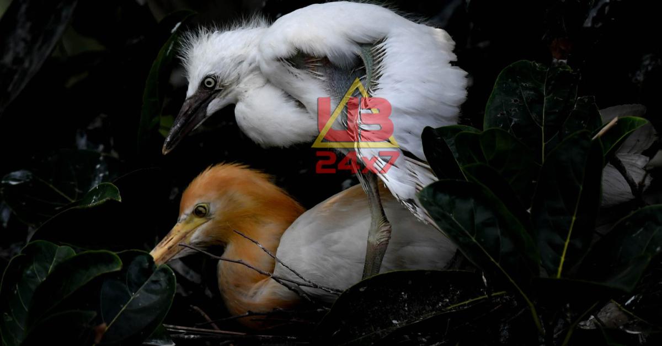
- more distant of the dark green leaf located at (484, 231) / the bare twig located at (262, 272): The bare twig
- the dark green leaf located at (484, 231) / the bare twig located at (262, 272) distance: 13.0 in
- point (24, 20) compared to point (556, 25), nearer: Point (556, 25)
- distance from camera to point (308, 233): 46.4 in
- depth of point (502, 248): 33.4 in
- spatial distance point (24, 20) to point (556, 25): 26.6 in
